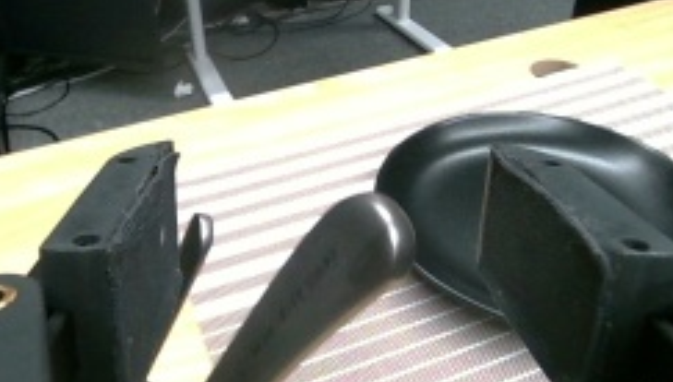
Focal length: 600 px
<question>Can you see whether pixel <253, 242> or pixel <588, 341> is farther from the camera?</question>
<answer>pixel <253, 242></answer>
<question>Can you see whether the small black plate at <585, 145> or pixel <328, 17> is farther from the camera?</question>
<answer>pixel <328, 17></answer>
<question>Can you see whether pixel <591, 272> or pixel <563, 12> is farther from the camera?</question>
<answer>pixel <563, 12></answer>
<question>Can you see whether pixel <402, 45> or pixel <643, 150> is farther from the camera?</question>
<answer>pixel <402, 45></answer>
